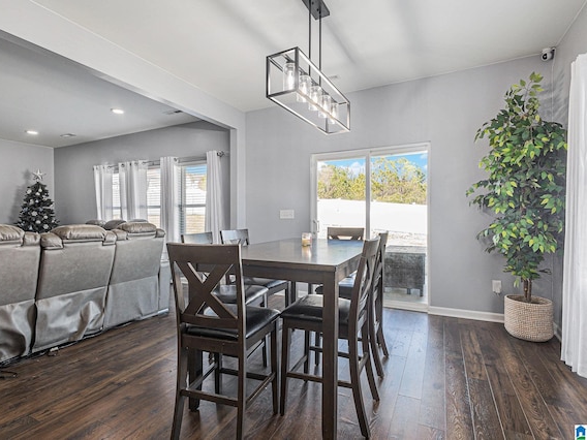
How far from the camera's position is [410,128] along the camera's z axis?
389 centimetres

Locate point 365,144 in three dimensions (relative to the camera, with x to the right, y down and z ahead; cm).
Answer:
(91, -97, 415)

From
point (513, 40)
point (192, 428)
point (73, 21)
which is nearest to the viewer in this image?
point (192, 428)

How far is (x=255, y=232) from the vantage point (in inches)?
193

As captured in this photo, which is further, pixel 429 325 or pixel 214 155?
pixel 214 155

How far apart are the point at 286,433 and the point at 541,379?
1.83 meters

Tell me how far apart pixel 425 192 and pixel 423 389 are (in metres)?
2.40

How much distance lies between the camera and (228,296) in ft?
7.26

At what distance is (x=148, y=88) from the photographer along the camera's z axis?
132 inches

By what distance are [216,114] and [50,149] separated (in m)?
5.26

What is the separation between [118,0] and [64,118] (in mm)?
3596

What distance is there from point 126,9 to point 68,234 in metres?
1.86

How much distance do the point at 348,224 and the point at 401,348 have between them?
190cm

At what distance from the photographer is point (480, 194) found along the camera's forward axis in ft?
11.6

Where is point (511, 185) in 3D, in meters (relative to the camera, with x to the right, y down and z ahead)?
(1.89, -0.30, 2.88)

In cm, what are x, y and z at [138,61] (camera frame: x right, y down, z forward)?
(-158, -162, 325)

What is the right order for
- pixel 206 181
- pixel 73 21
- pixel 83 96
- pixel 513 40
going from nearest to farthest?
1. pixel 73 21
2. pixel 513 40
3. pixel 83 96
4. pixel 206 181

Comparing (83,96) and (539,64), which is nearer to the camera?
(539,64)

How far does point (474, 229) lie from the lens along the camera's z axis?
3.59 m

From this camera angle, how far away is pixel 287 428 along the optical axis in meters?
1.71

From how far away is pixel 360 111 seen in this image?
4.17 metres

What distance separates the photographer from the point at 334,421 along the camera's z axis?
1569 mm

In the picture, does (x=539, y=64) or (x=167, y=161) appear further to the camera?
(x=167, y=161)
